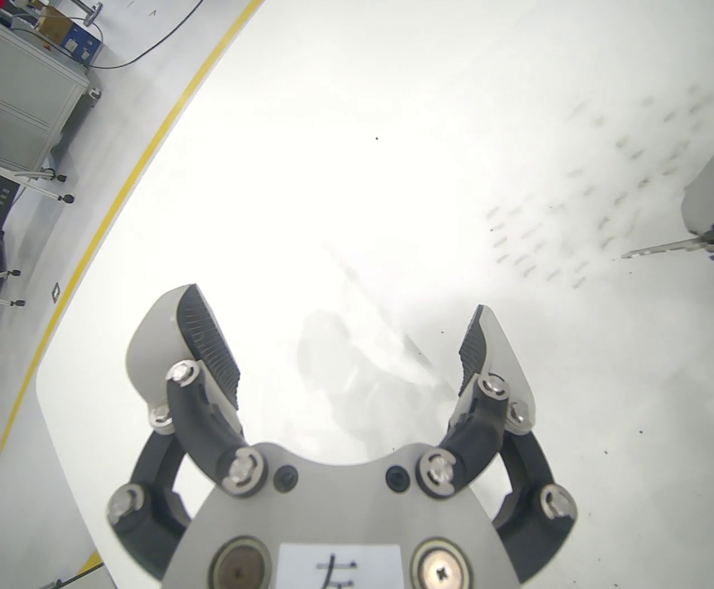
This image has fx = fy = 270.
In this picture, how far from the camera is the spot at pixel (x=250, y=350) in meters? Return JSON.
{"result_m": 0.199}
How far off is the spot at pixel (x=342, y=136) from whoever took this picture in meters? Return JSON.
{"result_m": 0.193}
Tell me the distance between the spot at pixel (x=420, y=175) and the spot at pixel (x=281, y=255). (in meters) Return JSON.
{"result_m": 0.110}
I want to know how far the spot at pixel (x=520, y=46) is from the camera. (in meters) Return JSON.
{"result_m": 0.154}
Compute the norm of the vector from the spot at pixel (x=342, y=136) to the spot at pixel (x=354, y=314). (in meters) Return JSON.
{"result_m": 0.130}
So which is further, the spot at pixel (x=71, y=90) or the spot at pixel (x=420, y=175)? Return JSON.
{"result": "spot at pixel (x=71, y=90)"}
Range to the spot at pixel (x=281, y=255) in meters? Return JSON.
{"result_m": 0.199}
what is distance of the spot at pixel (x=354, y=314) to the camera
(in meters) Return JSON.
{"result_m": 0.174}
